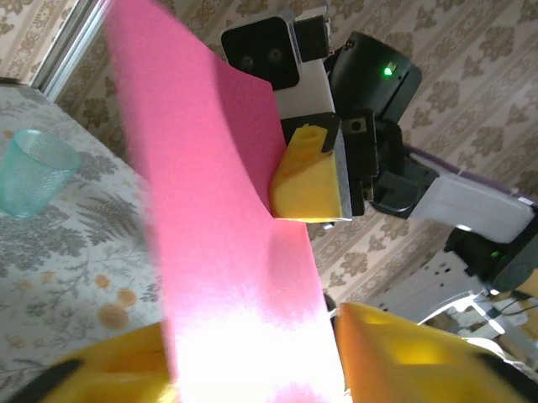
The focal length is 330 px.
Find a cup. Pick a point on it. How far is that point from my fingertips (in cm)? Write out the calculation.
Where the fingertips would meet: at (278, 321), depth ≈ 9.4 cm
Cup: at (38, 164), depth ≈ 38.4 cm
Forward = object depth - fingertip depth = 38.4 - 9.4 = 29.0 cm
Right of the fingertips ≈ -27.8 cm
Down from the fingertips ≈ -7.9 cm
Total distance = √(forward² + right² + down²) = √(29.0² + (-27.8)² + (-7.9)²) = 40.9 cm
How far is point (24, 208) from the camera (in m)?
0.423
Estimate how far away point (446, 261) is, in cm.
44.3
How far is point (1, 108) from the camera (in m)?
0.567
